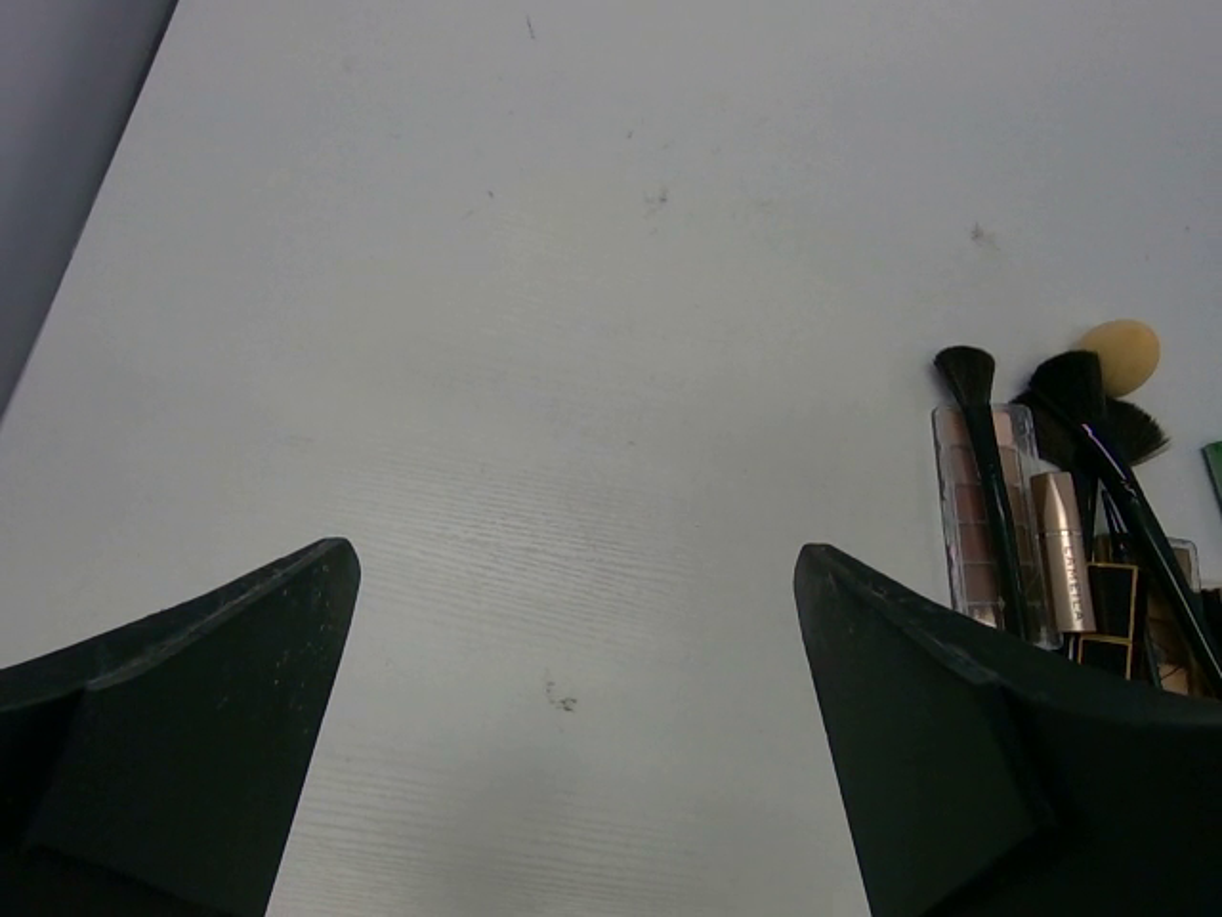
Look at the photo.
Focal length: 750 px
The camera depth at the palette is thirty-seven centimetres.
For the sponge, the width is three centimetres.
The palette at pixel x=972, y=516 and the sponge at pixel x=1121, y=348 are twelve centimetres apart.
